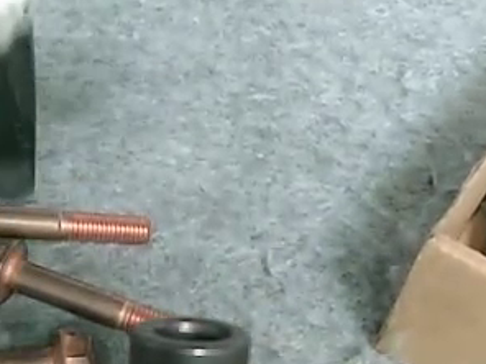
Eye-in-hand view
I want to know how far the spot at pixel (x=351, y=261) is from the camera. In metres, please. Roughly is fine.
0.24 metres.
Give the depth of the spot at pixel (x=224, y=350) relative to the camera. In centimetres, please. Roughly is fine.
11 centimetres.
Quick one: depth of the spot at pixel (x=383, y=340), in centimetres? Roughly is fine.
21 centimetres.
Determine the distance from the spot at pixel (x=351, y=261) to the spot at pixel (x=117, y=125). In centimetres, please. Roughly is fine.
10 centimetres.
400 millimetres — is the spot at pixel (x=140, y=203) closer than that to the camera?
Yes.
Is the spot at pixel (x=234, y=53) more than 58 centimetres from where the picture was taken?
No.
